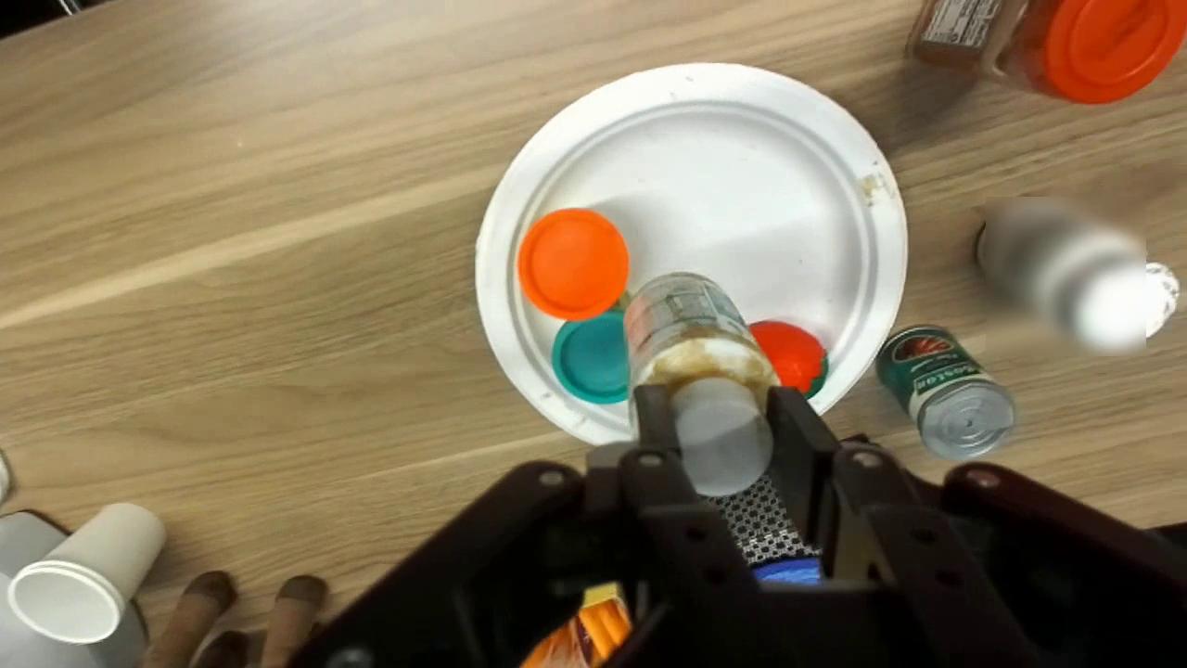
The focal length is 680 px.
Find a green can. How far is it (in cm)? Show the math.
Location: (947, 393)
Endpoints: (889, 339), (994, 448)
Span in pixels = √((994 - 889)² + (448 - 339)²) = 151 px
Physical span ≈ 7.6 cm
Depth = focal length × physical span / span in pixels = 680 × 7.6 / 151 = 34.2 cm
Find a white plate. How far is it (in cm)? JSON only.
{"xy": [741, 186], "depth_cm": 34.5}
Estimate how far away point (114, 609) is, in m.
0.402
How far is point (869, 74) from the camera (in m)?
0.322
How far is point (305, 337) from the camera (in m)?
0.392
